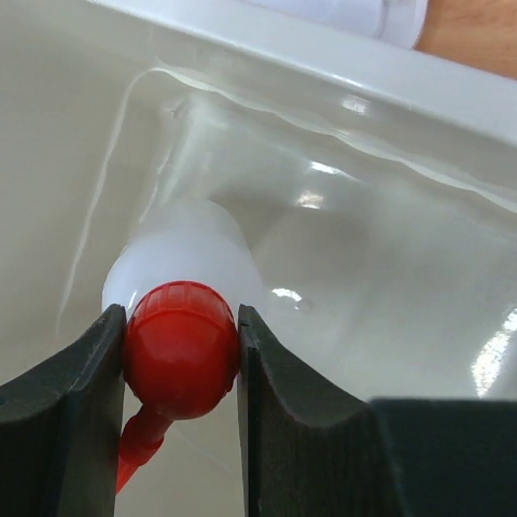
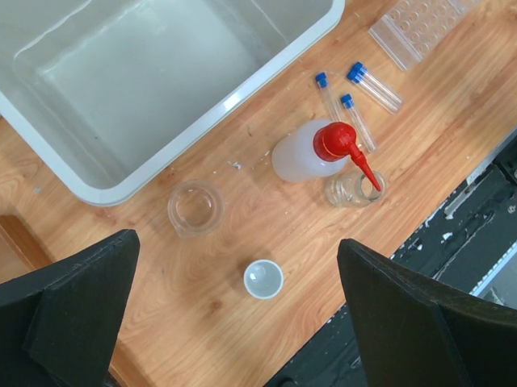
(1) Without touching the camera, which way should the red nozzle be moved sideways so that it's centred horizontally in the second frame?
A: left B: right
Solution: A
